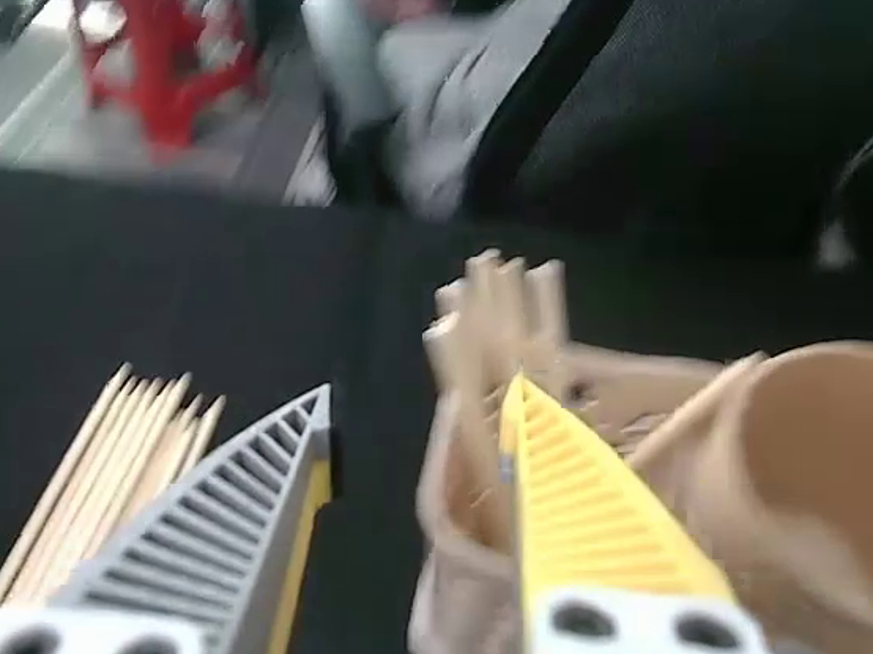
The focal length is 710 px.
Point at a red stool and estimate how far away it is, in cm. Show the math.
Location: (161, 33)
Edge pixels: (85, 71), (247, 41)
Apparent size = √((247 - 85)² + (71 - 41)²) = 165 px
Physical size ≈ 35.7 cm
Depth = focal length × physical size / apparent size = 710 × 35.7 / 165 = 153.6 cm
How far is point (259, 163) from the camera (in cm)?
152.0
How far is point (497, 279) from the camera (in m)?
0.206
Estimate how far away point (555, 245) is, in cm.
46.4
